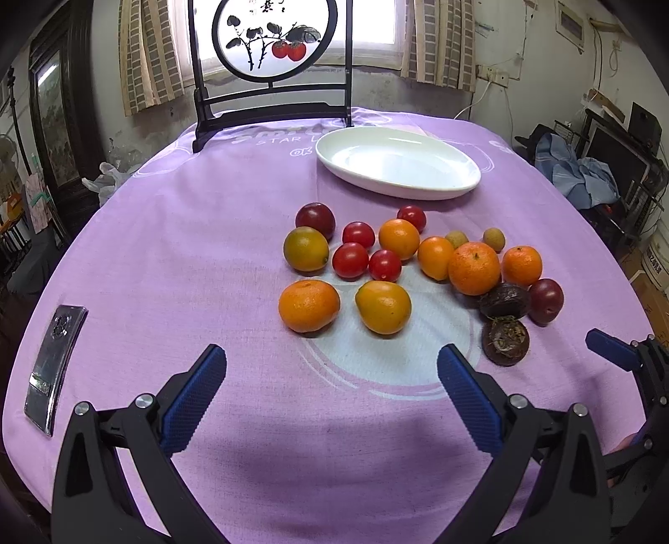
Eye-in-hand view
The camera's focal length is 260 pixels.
How far is the spot at pixel [141, 390] from where the picture was taken? (in inches)
The depth is 5.8 in.
The spot at pixel [141, 390] to the spot at pixel [168, 323], how far? (in inches)
They're about 2.6 in apart.
Work out how far the spot at pixel [168, 323] is from the camera's viewpoint. (in inches)
I'd estimate 7.5 in.
Is the spot at pixel [275, 220] farther from the camera than the spot at pixel [243, 150], or is it the other way around?
The spot at pixel [243, 150], it's more distant.
which is deeper the spot at pixel [289, 381] or the spot at pixel [379, 109]
I'd go with the spot at pixel [379, 109].
Can you tell how far the spot at pixel [348, 101] is from the camera? (in inches)
18.2 in or so.
What's the spatial distance between the spot at pixel [379, 109] and the spot at pixel [348, 101]? (in inches)
Around 27.6 in, point to point.
